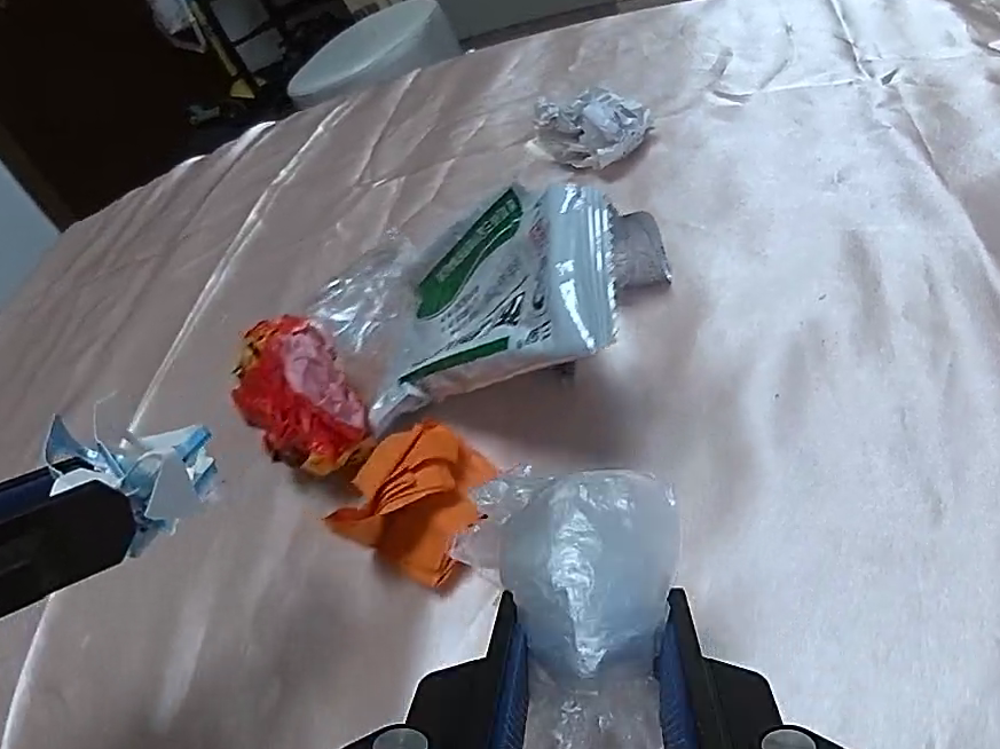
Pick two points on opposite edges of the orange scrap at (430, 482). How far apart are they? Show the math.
True size ≈ 4.4 cm
Endpoints: (383, 561), (459, 435)
Apparent size = √((459 − 383)² + (561 − 435)²) = 147 px
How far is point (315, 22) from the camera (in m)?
1.66
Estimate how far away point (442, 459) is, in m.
0.19
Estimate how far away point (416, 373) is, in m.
0.21
